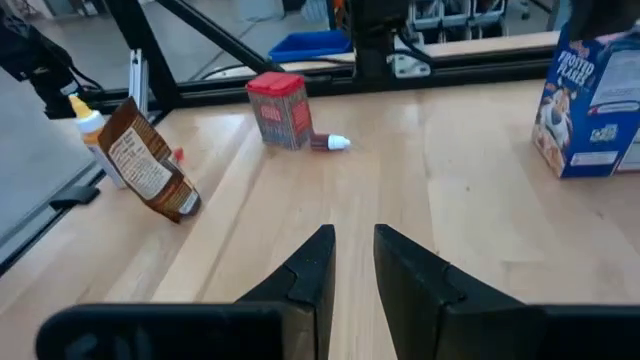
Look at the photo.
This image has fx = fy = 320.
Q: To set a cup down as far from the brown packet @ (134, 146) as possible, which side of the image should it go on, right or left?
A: Right
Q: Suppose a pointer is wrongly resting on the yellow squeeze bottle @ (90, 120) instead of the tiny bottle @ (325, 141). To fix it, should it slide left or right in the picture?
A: Right
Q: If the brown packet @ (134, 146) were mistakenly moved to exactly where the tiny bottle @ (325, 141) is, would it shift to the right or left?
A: Right
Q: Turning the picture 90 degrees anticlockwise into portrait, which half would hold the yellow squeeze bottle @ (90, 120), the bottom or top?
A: Bottom
